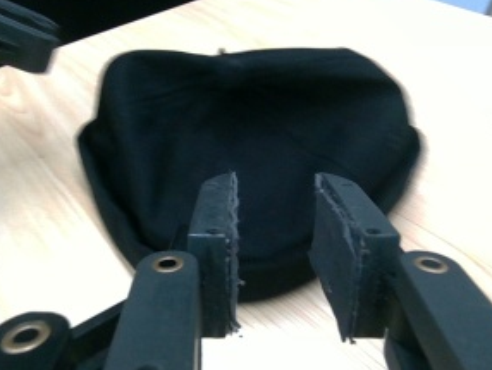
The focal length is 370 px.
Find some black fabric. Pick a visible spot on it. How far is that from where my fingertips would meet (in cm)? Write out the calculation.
Where the fingertips would meet: at (272, 209), depth ≈ 11.2 cm
Black fabric: at (281, 116), depth ≈ 21.0 cm
Forward = object depth - fingertip depth = 21.0 - 11.2 = 9.8 cm
Right of the fingertips ≈ 1.3 cm
Down from the fingertips ≈ -4.5 cm
Straight-line distance = √(forward² + right² + down²) = √(9.8² + 1.3² + (-4.5)²) = 10.9 cm
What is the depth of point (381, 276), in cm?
7.5
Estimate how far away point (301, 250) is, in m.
0.18
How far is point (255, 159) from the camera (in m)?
0.21
